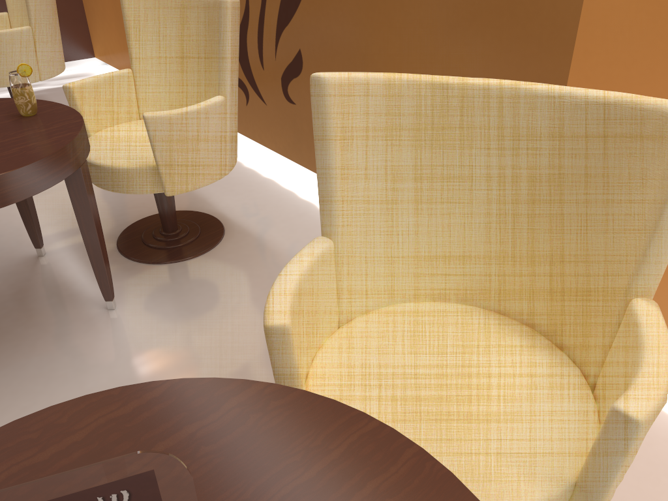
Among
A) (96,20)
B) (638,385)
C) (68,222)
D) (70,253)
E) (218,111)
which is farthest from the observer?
(96,20)

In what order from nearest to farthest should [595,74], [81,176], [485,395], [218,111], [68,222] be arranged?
[485,395] < [595,74] < [81,176] < [218,111] < [68,222]

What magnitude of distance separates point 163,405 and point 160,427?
0.14 ft

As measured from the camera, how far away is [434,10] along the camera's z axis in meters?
2.02

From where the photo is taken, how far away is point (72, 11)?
4.95 m

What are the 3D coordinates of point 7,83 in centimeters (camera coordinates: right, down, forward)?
(-197, -101, 350)

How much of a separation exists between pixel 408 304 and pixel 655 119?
66cm

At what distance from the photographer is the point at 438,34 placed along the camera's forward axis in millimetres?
2043

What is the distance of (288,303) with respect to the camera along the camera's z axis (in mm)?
1072

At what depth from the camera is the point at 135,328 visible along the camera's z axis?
81.7 inches

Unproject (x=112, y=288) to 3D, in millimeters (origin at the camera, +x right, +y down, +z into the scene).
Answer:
(-820, 139, 2141)

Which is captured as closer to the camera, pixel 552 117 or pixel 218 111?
pixel 552 117

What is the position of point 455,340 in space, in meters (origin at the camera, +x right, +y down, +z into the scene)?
(0.27, 0.20, 1.29)

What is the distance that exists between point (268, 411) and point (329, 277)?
0.48m

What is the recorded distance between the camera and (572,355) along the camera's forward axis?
124cm

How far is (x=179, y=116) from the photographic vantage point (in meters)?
2.04

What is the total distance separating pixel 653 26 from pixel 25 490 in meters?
1.68

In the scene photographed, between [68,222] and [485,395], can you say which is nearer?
[485,395]

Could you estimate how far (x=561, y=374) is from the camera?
3.93 feet

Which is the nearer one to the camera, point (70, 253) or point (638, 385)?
point (638, 385)

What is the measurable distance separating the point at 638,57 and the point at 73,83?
205 centimetres

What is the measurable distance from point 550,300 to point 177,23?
197 centimetres

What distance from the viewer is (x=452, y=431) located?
1.07 meters
